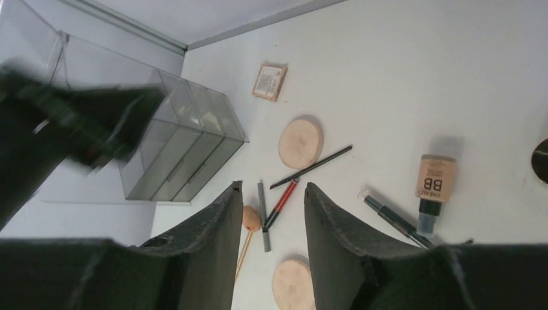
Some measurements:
extra camera distance the point at (x=91, y=188) compared to the point at (x=326, y=209) (centimetres):
65.7
the point at (x=292, y=97)–the point at (x=337, y=25) distance (centimetres):
14.7
depth reading for the point at (x=320, y=207) (centimetres):
10.6
Euclidean the point at (x=326, y=209)–the point at (x=91, y=188) (centimetres):
84.6
closer to viewer the point at (x=337, y=25) vs the point at (x=172, y=212):
point at (x=337, y=25)
